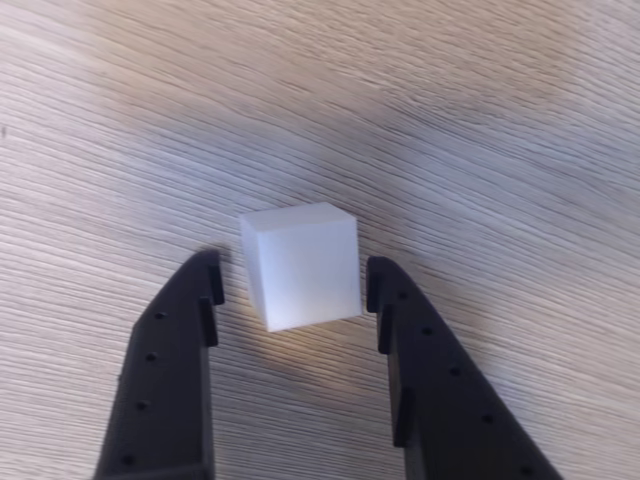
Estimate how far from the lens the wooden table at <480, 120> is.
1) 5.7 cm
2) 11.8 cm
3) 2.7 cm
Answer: 2
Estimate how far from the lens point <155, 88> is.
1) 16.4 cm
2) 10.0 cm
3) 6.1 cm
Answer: 2
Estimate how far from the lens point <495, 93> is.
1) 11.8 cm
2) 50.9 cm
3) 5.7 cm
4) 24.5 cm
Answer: 1
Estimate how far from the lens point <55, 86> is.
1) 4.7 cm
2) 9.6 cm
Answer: 2
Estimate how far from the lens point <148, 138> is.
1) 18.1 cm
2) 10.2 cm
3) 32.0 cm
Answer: 2
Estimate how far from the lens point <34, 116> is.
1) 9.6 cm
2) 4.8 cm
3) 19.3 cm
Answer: 1
